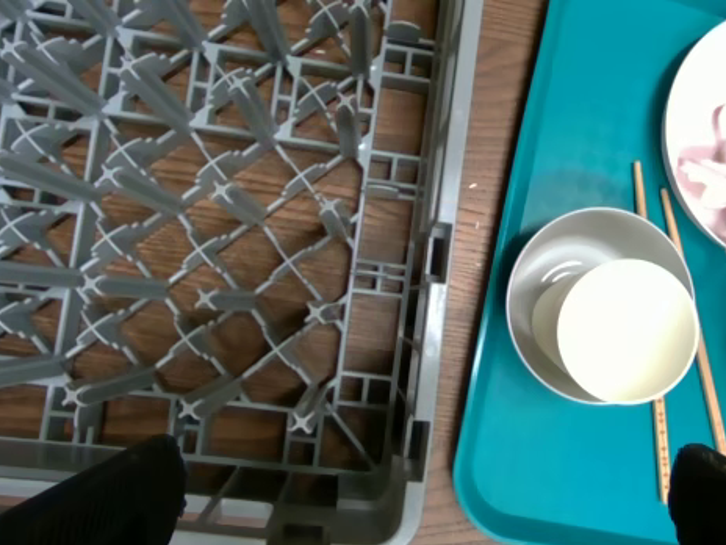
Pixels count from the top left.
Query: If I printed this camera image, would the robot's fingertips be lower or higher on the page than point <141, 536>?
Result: higher
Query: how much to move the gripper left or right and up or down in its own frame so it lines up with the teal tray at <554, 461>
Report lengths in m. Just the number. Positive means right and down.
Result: [+0.087, +0.190]
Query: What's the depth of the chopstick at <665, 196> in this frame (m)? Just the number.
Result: 0.361
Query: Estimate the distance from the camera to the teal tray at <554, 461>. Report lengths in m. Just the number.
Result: 0.348
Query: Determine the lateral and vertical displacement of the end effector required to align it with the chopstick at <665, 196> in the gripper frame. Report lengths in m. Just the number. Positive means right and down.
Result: [+0.169, +0.031]
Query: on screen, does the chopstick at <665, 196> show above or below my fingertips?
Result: above
